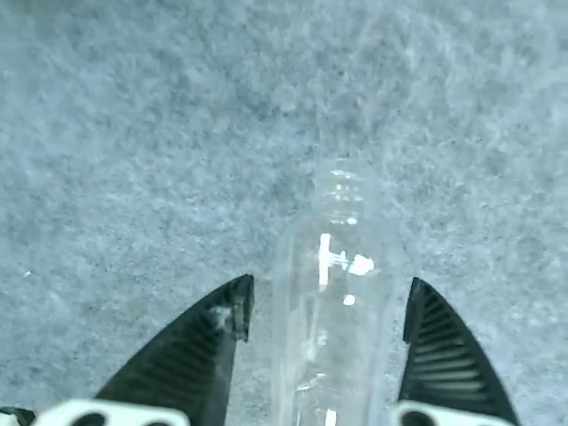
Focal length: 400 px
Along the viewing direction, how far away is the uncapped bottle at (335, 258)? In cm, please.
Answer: 14.6 centimeters
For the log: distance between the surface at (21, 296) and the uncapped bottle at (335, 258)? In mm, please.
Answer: 131 millimeters
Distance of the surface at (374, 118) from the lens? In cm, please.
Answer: 13.2 centimeters
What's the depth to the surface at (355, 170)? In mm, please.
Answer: 139 millimeters
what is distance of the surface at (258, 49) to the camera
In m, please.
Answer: 0.126 meters
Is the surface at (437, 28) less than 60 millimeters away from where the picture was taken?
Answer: No
